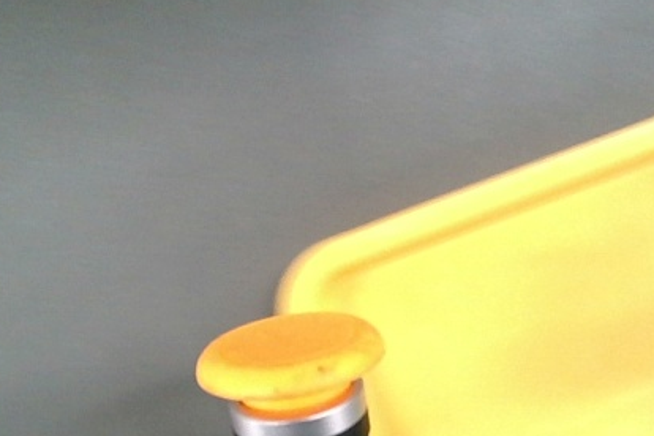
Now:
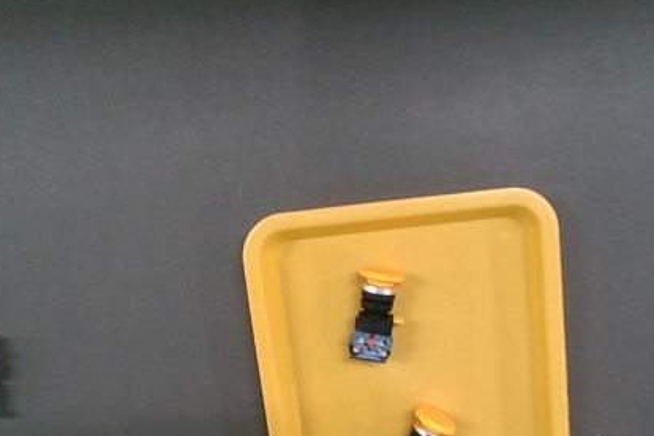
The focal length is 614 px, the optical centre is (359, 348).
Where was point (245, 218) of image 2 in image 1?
[266, 260]
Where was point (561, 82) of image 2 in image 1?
out of view
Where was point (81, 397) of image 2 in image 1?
out of view
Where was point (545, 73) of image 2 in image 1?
out of view
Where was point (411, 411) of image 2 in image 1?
out of view
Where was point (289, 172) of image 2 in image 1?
[322, 163]
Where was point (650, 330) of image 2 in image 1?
out of view
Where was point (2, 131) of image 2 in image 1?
out of view
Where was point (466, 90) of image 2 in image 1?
out of view
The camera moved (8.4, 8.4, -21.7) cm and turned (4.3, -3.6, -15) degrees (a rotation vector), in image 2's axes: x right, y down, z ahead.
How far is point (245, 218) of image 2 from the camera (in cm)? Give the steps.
In image 1: (266, 260)
Lens distortion: small
Without the rotation = (266, 260) rotated by (-4.3, 3.6, 15) degrees = (325, 291)
Parallax in x = 325 − 245 = 80 px
Pixels from centre = 325 − 359 = -34 px
Depth = (focal length × move right − pixels from centre × move ahead) / parallax = (614 × 8.4 − (-34) × (-21.7)) / 80 = (5157.6 − 737.8) / 80 = 4419.8 / 80 = 55.2 cm
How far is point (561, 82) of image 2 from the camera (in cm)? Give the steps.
In image 1: out of view, so can't triangulate
Depth ≈ 50.7 cm
